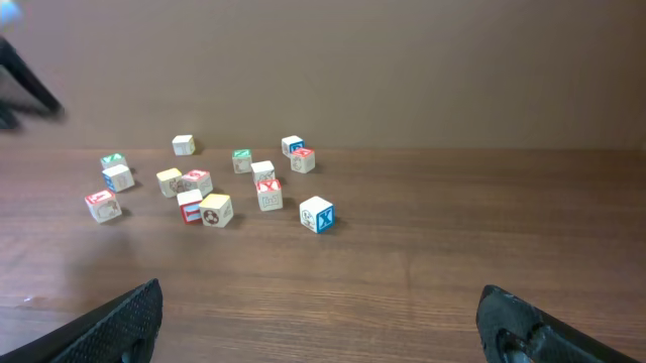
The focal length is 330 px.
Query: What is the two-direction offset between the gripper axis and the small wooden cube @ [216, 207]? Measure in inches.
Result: left by 5.2; down by 5.1
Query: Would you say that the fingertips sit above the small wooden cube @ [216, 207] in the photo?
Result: no
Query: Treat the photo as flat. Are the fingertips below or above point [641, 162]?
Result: below
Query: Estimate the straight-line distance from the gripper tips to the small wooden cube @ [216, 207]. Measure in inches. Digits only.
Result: 13.5
